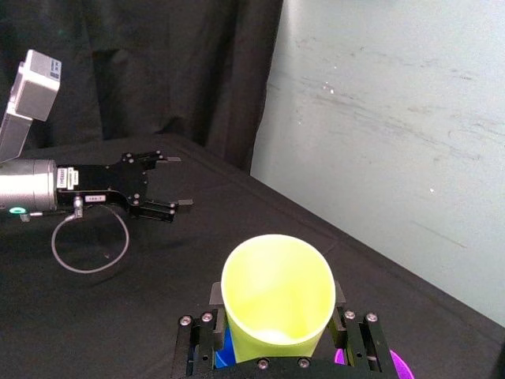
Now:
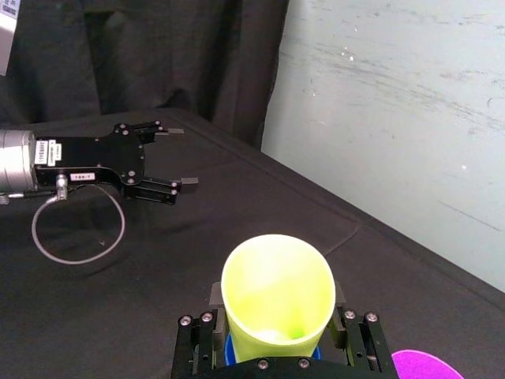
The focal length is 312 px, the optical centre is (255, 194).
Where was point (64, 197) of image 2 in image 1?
[80, 215]
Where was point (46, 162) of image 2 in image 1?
[66, 186]
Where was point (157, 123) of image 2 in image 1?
[158, 152]
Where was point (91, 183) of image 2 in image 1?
[101, 204]
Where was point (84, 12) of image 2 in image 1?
[93, 50]
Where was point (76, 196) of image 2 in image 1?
[87, 214]
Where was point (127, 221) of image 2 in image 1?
[130, 237]
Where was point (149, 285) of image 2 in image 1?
[148, 292]
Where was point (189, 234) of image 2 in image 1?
[184, 249]
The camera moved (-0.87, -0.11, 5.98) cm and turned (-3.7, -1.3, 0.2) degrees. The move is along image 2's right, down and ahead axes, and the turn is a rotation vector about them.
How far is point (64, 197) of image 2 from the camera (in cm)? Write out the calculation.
Same point in image 1: (80, 215)
Lens distortion: small
Without the rotation = (80, 215) rotated by (3.7, 1.3, -0.2) degrees = (90, 195)
Shift in x = 90 - 64 = 26 px
Pixels from centre = 90 - 255 = -165 px
Depth = (focal length * move right - pixels from centre * move ahead) / shift = (312 * (-0.87) - (-165) * 5.98) / 26 = (-271.44 - (-986.7)) / 26 = 715.26 / 26 = 27.5 cm
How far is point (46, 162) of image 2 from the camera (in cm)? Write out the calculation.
Same point in image 1: (66, 186)
Lens distortion: small
Without the rotation = (66, 186) rotated by (3.7, 1.3, -0.2) degrees = (75, 167)
Shift in x = 75 - 46 = 29 px
Pixels from centre = 75 - 255 = -180 px
Depth = (focal length * move right - pixels from centre * move ahead) / shift = (312 * (-0.87) - (-180) * 5.98) / 29 = (-271.44 - (-1076.4)) / 29 = 804.96 / 29 = 27.8 cm
